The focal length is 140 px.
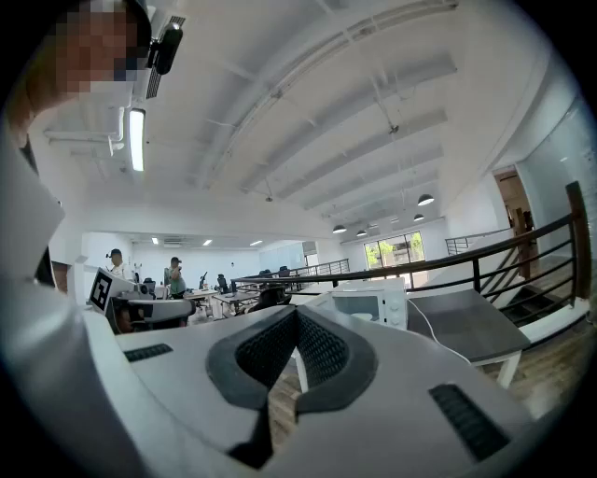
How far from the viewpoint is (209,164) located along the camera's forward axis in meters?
2.683

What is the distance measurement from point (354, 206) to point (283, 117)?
499.7 centimetres

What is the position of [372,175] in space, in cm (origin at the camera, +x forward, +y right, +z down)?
(439.6, 264.0, -216.0)

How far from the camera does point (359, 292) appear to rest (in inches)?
29.12

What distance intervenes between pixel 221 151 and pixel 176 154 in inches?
39.77

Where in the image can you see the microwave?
(368, 303)

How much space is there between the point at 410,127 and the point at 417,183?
2.967m

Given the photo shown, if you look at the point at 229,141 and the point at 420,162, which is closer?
the point at 229,141

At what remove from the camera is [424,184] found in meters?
4.336

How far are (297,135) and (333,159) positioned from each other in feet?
4.688

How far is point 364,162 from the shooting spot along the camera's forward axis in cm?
377.4

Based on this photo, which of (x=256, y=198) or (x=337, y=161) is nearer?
(x=337, y=161)

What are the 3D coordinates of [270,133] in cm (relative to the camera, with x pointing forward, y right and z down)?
(248.5, -56.5, -211.7)

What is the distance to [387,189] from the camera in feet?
16.825

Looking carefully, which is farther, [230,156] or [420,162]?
[420,162]

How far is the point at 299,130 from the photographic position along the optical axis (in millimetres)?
2511

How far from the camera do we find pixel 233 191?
13.622 feet

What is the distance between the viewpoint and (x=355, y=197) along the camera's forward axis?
18.989ft
